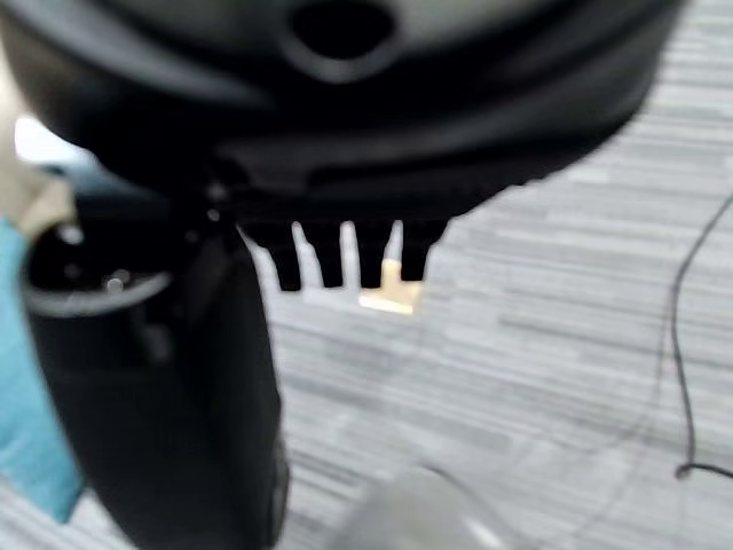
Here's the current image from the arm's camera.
Input: What is the depth value of the spot at pixel (251, 22) in centimeters?
Output: 4.2 cm
Input: The spot at pixel (259, 377) vs the spot at pixel (101, 285), which is nearer the lens?
Output: The spot at pixel (101, 285)
Input: The spot at pixel (701, 34) — depth in centimeters?
Output: 87.2 cm
Input: Depth to the spot at pixel (614, 146), please. (Unit: centimeters)
Output: 78.0 cm
Input: What is the depth value of the spot at pixel (643, 280) in centimeters?
Output: 63.9 cm
Input: What distance is the spot at pixel (108, 300) from the camera at in centimeters?
Output: 6.5 cm
